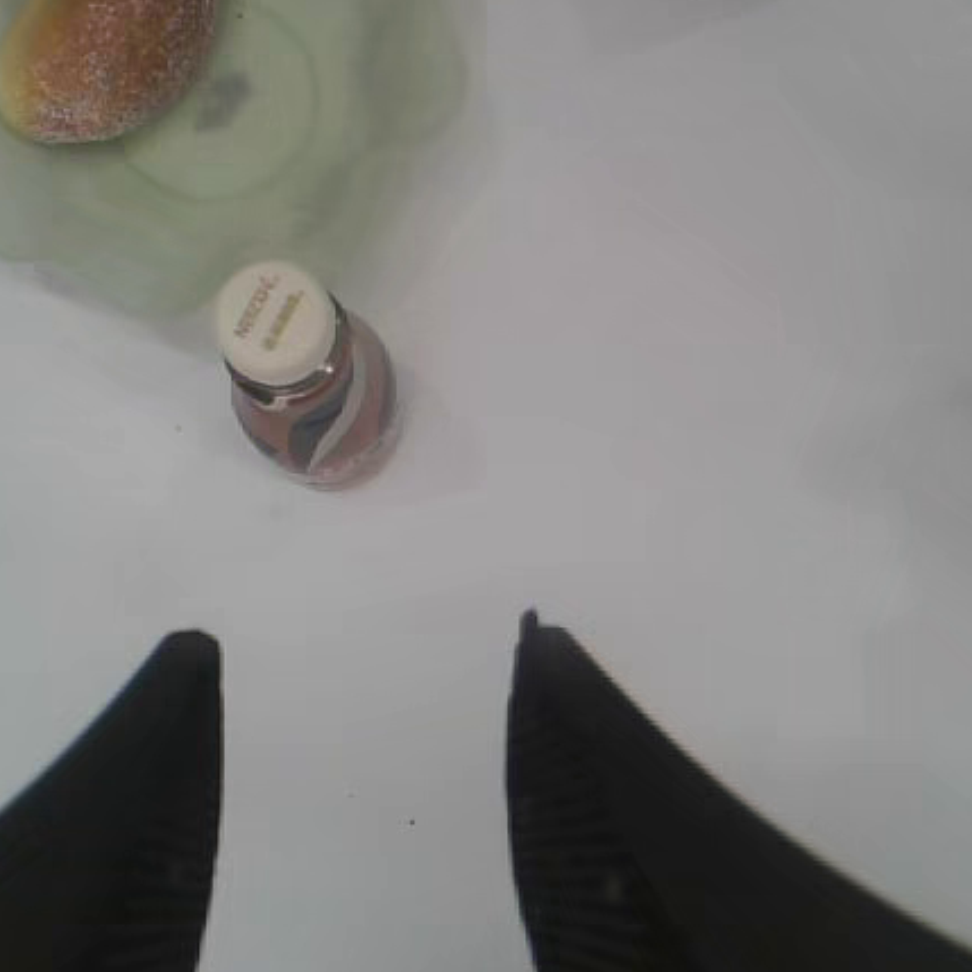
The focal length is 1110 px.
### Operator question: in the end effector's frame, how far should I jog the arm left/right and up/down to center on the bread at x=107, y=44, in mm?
left 94 and up 52

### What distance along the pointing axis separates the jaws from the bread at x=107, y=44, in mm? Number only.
349

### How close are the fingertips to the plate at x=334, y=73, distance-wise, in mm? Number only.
400

